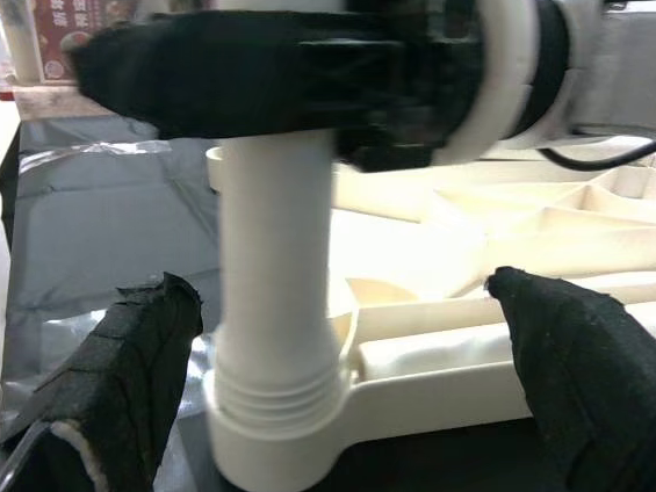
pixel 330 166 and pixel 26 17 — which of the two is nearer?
pixel 330 166

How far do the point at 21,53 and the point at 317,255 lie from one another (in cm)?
112.1

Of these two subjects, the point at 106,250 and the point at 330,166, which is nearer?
the point at 330,166

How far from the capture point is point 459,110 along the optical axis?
0.412ft

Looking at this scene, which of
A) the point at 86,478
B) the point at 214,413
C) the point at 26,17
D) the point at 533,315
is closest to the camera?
the point at 86,478

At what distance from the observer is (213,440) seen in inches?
6.96

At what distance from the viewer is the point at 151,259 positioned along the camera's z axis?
1.055 ft

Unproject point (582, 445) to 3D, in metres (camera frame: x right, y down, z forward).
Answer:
(0.039, 0.030, 0.073)

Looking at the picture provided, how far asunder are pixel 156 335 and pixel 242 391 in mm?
89

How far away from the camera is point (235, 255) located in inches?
5.78

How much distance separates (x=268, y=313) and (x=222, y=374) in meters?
0.03

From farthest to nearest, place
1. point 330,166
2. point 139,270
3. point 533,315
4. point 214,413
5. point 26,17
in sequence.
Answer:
point 26,17
point 139,270
point 214,413
point 330,166
point 533,315

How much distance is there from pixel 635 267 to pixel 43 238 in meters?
0.40

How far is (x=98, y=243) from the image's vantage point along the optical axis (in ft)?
1.11

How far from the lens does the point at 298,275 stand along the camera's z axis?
147 mm

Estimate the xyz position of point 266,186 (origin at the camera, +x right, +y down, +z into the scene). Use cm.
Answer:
(-1.7, -1.6, 13.0)

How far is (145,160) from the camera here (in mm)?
513

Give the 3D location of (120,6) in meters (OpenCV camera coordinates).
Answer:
(-0.444, -0.511, 1.000)

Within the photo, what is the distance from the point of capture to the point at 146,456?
7.2 centimetres

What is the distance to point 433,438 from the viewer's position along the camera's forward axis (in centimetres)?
19.7

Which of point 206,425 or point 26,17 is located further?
point 26,17

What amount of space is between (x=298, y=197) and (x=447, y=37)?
2.17 inches

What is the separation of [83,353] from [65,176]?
1.504ft
